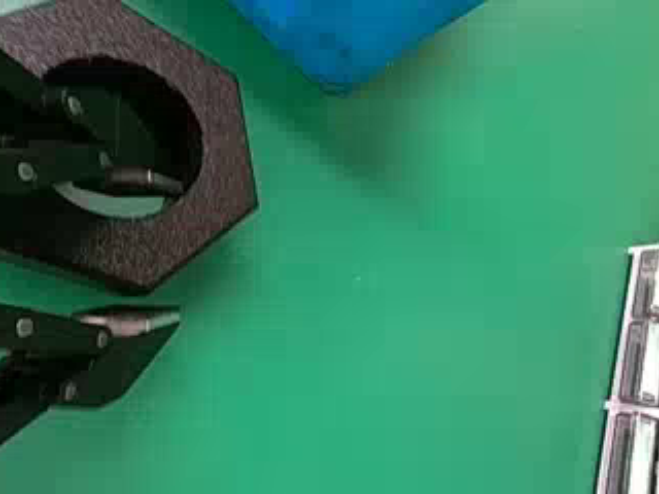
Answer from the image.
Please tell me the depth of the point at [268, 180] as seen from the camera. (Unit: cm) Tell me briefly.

22cm, roughly.

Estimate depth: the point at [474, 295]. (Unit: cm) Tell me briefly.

It's roughly 30cm from the lens.

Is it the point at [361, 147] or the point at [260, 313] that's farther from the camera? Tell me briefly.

The point at [361, 147] is more distant.

